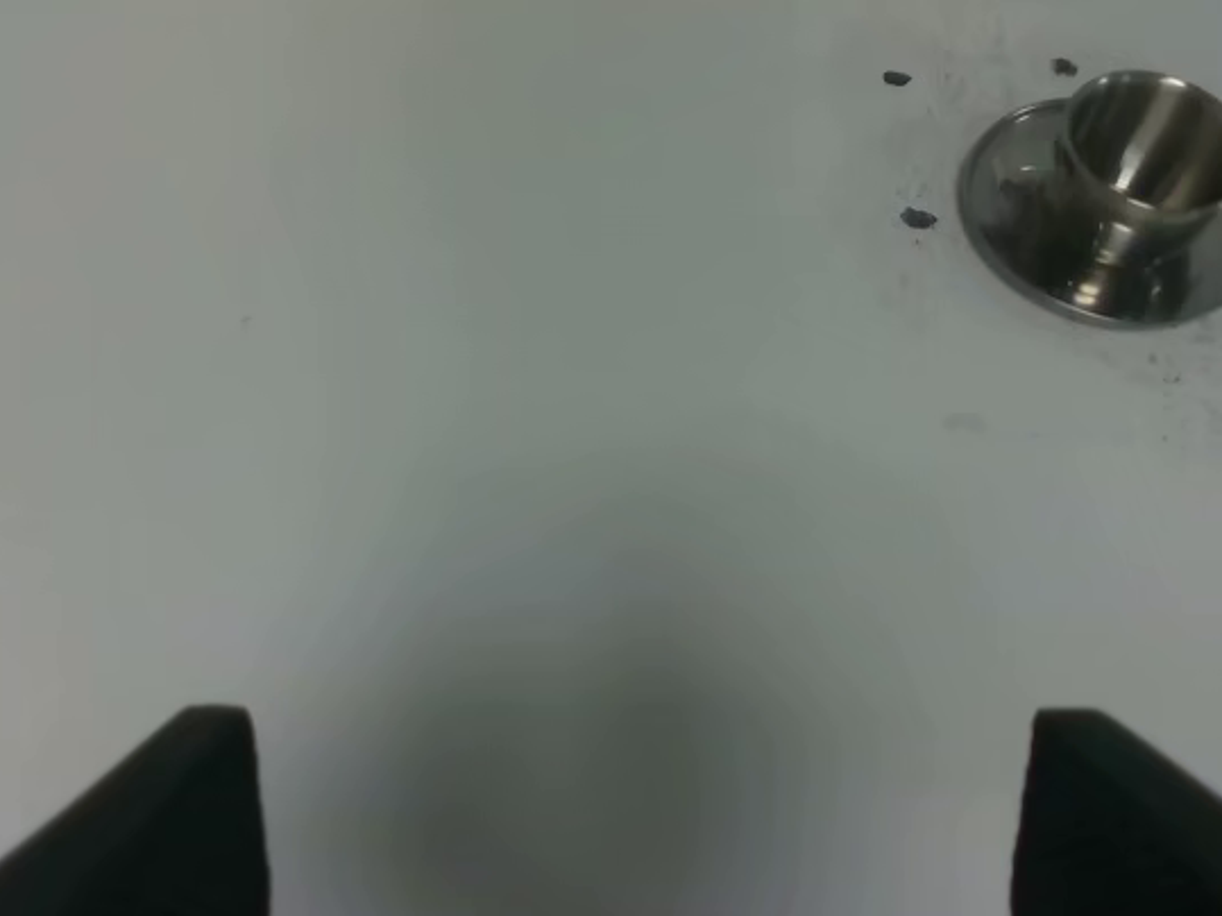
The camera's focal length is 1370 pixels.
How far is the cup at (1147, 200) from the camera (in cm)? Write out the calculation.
Real size ≈ 6.0 cm
Opposite edges: (1138, 267), (1165, 76)
Apparent size = √((1165 − 1138)² + (267 − 76)²) = 193 px
Depth = focal length × real size ÷ apparent size = 1370 × 6.0 ÷ 193 = 42.6 cm
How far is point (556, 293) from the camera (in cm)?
40.8
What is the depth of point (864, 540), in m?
0.37
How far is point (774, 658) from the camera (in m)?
0.35
